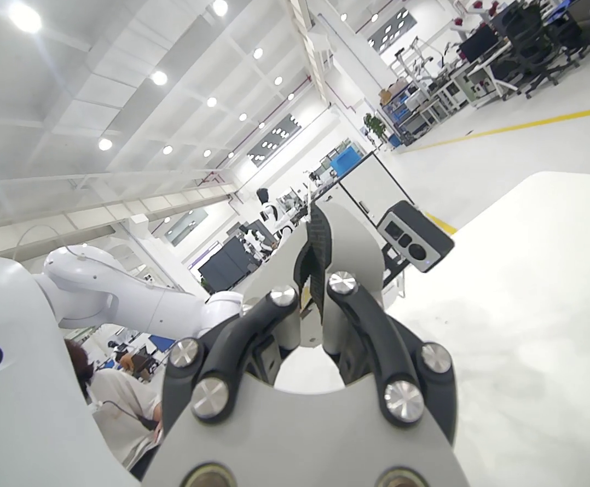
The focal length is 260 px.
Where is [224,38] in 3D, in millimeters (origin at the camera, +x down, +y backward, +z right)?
(-3051, -3588, -1053)

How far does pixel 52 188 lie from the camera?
371.2 centimetres

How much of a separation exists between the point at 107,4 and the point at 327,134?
436.8 cm

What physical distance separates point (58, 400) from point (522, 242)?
69.9 centimetres

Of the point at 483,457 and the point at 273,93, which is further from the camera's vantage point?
the point at 273,93

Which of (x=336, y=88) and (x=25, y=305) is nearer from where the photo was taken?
(x=25, y=305)

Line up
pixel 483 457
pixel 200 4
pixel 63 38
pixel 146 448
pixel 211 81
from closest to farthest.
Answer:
pixel 483 457
pixel 146 448
pixel 63 38
pixel 200 4
pixel 211 81

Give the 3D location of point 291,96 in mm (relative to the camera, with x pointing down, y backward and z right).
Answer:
(-3489, -5923, -66)

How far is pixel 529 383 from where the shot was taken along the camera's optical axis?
0.862 ft

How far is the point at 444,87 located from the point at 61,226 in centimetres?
717.7

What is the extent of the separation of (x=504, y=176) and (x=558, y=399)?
2535 millimetres

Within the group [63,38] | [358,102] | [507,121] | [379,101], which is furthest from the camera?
[358,102]

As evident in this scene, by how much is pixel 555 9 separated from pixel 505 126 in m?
1.587

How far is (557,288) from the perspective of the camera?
1.032 ft

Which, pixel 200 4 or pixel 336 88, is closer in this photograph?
pixel 200 4

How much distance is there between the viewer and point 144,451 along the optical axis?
108.8 centimetres

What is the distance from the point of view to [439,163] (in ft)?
12.295

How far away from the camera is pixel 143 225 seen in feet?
16.499

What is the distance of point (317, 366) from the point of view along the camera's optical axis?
0.607 m

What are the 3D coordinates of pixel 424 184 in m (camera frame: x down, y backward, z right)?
(-0.817, -3.542, 1.800)

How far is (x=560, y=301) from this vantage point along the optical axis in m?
0.299

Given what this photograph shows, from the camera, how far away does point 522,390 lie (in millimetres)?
262

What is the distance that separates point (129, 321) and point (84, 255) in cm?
14.7
